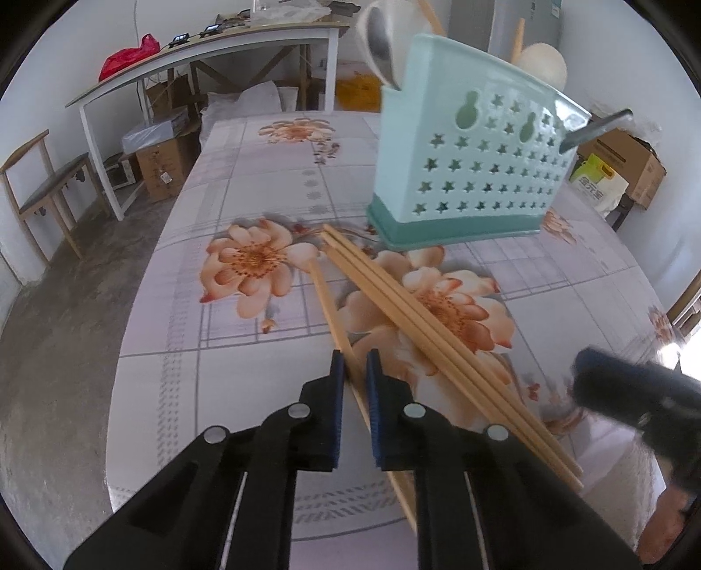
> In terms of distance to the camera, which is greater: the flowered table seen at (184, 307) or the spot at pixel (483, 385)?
the flowered table seen at (184, 307)
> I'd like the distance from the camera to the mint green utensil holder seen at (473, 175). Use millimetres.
148 millimetres
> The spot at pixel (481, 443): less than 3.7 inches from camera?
yes
